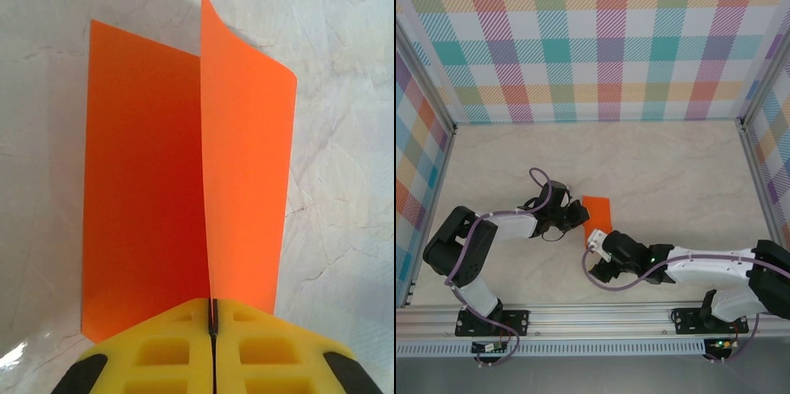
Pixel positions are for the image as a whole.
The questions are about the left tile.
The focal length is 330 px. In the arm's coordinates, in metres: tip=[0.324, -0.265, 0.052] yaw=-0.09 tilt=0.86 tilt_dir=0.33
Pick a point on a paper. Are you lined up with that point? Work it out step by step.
Paper: at (143, 173)
Where the gripper would land if lowered vertically: (144, 284)
Offset right in the image ≈ 0.001 m
Offset up in the image ≈ 0.038 m
Image right, in the arm's axes = (cos(yaw), sin(yaw)) = (cos(-0.09), sin(-0.09)) = (0.996, -0.090)
Image up, in the arm's axes = (-sin(yaw), cos(yaw)) = (0.090, 0.996)
Move = offset right * image right + offset up * image up = 0.001 * (0.996, -0.090) + 0.038 * (0.090, 0.996) = (0.004, 0.038) m
Target = tip + move = (0.324, -0.265) + (0.004, 0.038) = (0.328, -0.227) m
Length of the move = sqrt(0.004^2 + 0.038^2) = 0.038 m
Lined up (within 0.02 m)? 0.038 >= 0.02, so no
